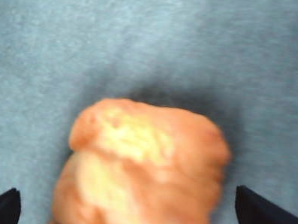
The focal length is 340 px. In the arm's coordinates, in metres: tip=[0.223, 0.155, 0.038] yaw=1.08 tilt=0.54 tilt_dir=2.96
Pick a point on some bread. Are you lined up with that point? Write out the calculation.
Bread: at (136, 201)
Going straight down, the gripper lands at: (130, 198)
Error right in the picture ≈ 0.005 m
Error up in the picture ≈ 0.001 m
Picture right, in the arm's axes = (cos(yaw), sin(yaw)) = (cos(1.08), sin(1.08)) = (0.471, 0.882)
Picture up, in the arm's axes = (-sin(yaw), cos(yaw)) = (-0.882, 0.471)
Move = error right × picture right + error up × picture up = 0.005 × (0.471, 0.882) + 0.001 × (-0.882, 0.471) = (0.001, 0.005) m
Target = tip + move = (0.223, 0.155) + (0.001, 0.005) = (0.224, 0.160) m
Length of the move = √(0.001² + 0.005²) = 0.005 m
Lined up (within 0.02 m)? 0.005 < 0.02, so yes
